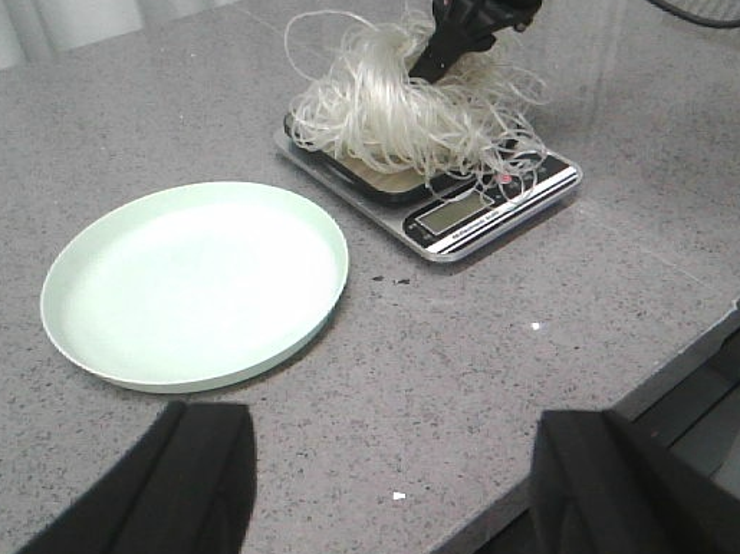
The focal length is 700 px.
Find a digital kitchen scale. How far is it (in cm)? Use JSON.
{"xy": [441, 221], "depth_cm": 46.0}
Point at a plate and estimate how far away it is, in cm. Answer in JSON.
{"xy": [191, 289], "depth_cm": 44.2}
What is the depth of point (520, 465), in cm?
35.1
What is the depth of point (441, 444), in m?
0.36
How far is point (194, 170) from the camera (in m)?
0.55
